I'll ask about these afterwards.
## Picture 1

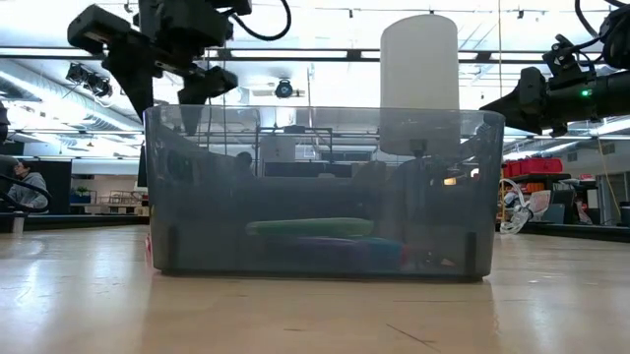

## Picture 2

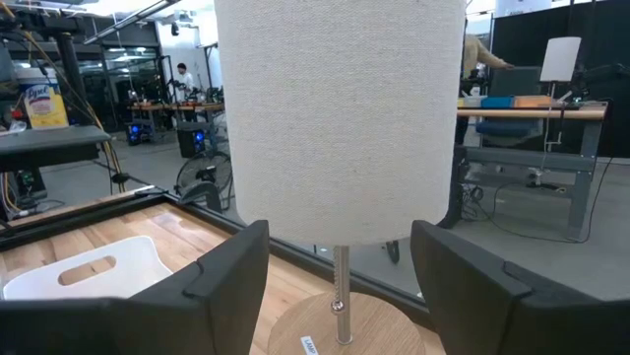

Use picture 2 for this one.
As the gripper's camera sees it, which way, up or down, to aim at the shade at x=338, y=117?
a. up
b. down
a
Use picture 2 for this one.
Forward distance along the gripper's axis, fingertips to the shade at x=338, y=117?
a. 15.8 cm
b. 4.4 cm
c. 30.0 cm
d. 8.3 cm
d
